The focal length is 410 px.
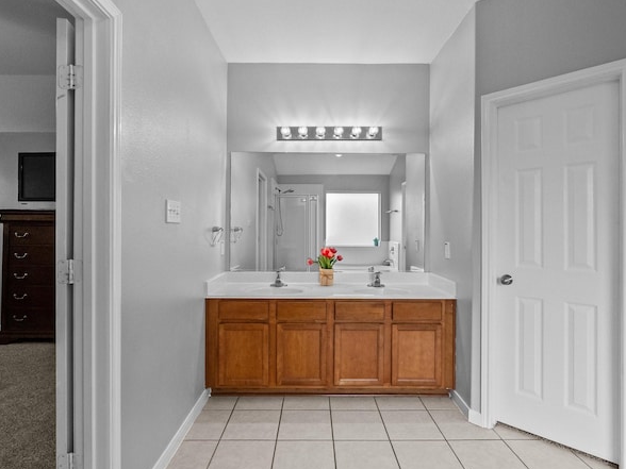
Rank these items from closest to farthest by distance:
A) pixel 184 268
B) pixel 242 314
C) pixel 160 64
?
pixel 160 64
pixel 184 268
pixel 242 314

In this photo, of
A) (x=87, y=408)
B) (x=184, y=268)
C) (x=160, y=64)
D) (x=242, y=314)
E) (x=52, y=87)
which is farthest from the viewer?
(x=52, y=87)

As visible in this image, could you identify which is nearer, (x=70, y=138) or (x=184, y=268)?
(x=70, y=138)

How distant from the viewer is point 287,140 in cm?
348

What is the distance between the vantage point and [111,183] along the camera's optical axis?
153 cm

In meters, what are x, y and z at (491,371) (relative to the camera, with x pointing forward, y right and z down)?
(2.47, 1.08, 0.83)

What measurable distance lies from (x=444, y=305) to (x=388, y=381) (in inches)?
26.3

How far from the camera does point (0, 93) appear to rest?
421 cm

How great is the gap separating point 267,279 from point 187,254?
3.71 feet

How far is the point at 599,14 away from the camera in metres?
2.05

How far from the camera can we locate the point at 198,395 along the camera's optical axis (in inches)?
107

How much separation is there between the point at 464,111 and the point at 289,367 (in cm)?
211

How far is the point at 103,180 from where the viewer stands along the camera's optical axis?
4.99 ft

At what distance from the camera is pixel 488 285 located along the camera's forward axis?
247 cm

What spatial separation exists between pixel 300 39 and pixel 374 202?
1.41 m

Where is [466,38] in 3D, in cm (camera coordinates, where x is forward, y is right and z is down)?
(269, 101, -128)

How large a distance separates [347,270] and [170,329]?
5.64 ft

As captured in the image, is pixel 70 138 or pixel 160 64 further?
pixel 160 64

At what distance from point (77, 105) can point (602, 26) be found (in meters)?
2.44

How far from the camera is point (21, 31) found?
9.74 ft

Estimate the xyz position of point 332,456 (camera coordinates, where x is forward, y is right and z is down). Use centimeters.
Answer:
(218, 11, 119)

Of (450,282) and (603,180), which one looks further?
(450,282)

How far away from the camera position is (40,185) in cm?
456
